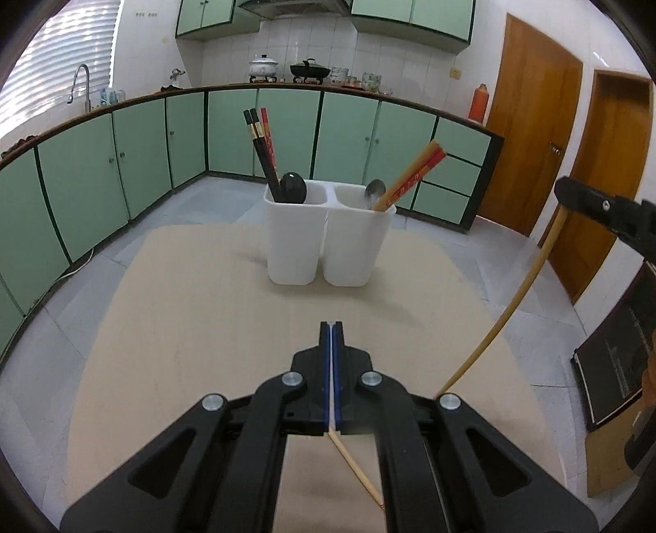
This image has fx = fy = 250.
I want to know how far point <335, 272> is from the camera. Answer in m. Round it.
approximately 0.32 m

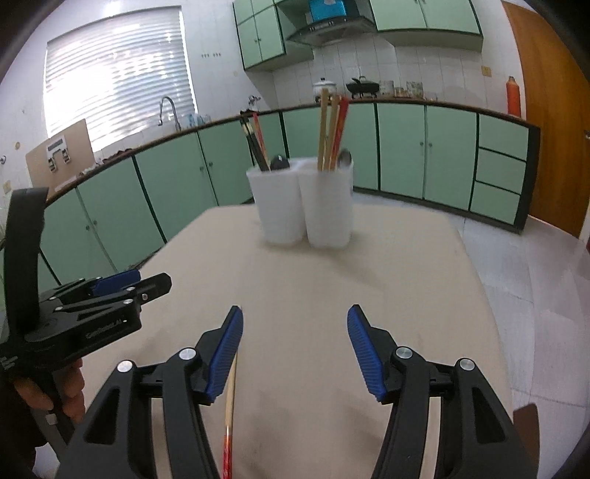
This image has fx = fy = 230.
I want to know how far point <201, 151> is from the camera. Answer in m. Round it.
approximately 1.38 m

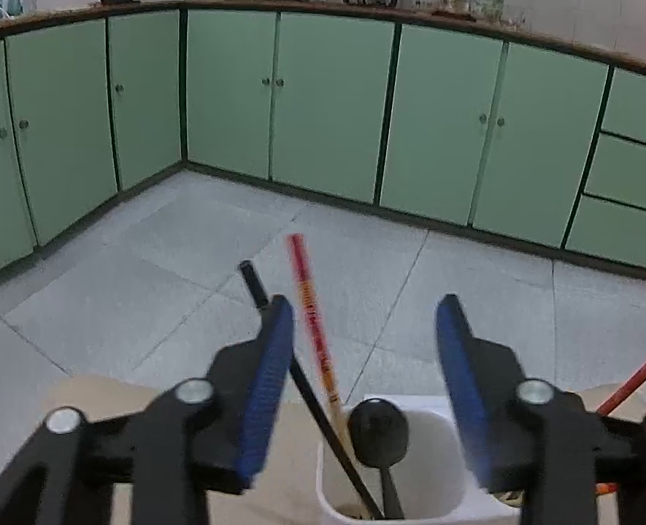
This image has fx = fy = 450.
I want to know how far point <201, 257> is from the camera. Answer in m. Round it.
approximately 1.42 m

